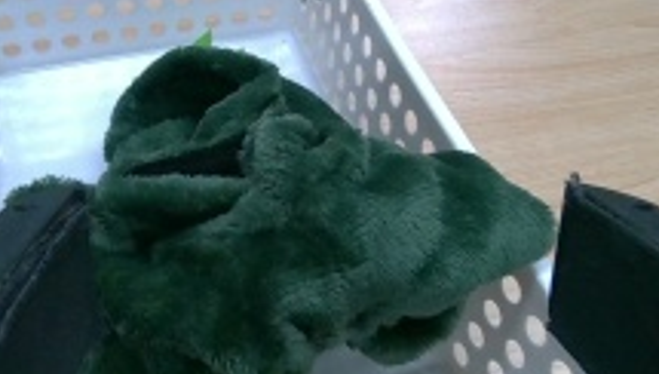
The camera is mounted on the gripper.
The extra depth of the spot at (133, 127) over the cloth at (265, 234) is 94 mm.
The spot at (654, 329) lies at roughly 83 mm from the camera.
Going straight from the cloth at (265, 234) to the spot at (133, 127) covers 118 mm.
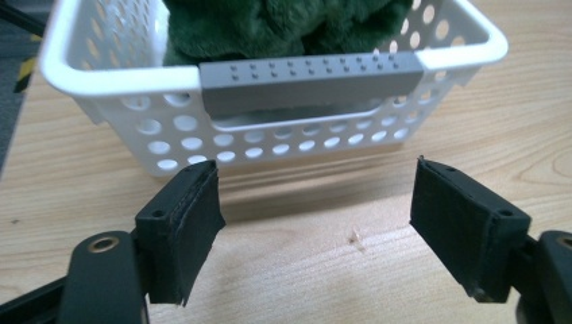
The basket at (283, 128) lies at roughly 139 mm from the camera.
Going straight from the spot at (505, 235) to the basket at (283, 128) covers 94 mm.
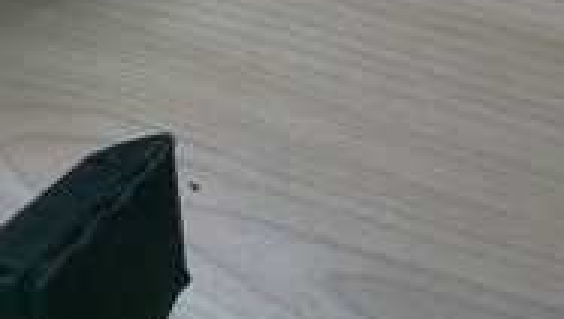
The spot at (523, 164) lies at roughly 141 mm from the camera.
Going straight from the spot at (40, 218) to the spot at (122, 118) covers 100 mm.
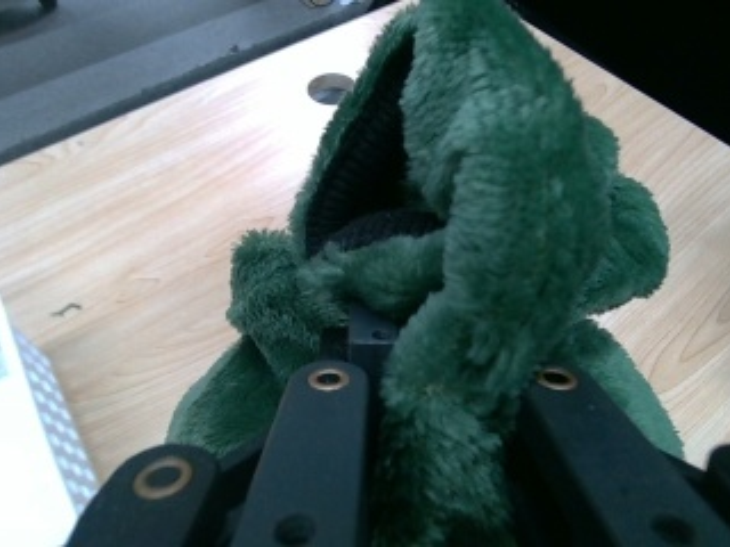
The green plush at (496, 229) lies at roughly 69 mm from the camera.
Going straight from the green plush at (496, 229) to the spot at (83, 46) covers 1755 mm.
